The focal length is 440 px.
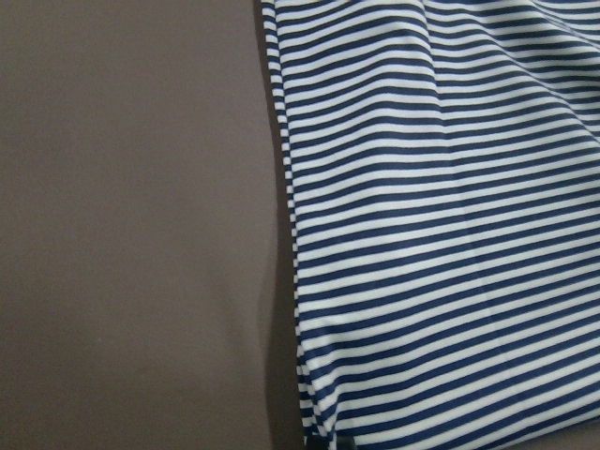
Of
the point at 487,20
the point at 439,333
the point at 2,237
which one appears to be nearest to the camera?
the point at 2,237

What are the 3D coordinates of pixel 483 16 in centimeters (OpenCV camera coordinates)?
(9.4, -10.9, 22.4)

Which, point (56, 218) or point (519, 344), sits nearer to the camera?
point (56, 218)

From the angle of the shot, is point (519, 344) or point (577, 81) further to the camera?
point (577, 81)

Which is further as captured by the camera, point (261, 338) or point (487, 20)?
point (487, 20)

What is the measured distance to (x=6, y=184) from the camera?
15.8 centimetres

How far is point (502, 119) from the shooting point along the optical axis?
0.701ft

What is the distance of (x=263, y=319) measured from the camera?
0.168 metres

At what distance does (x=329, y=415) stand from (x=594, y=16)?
0.254 metres

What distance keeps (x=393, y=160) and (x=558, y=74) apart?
0.111m

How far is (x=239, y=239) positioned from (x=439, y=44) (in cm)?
14.2

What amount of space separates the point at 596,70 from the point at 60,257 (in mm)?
262

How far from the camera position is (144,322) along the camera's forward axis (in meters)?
0.159

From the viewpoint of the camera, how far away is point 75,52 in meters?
0.174

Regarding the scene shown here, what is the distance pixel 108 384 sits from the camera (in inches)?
5.98

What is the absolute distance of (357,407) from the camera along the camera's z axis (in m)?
0.164

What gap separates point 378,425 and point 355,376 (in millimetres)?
19

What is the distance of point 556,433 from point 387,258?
10.5 cm

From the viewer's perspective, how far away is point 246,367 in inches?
6.41

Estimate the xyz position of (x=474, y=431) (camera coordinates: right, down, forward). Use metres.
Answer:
(0.068, 0.080, 0.170)

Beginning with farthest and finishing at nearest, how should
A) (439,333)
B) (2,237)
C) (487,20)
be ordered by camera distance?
(487,20) → (439,333) → (2,237)

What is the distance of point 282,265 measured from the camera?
0.174m

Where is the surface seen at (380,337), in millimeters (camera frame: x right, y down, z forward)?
(31, 43, 169)
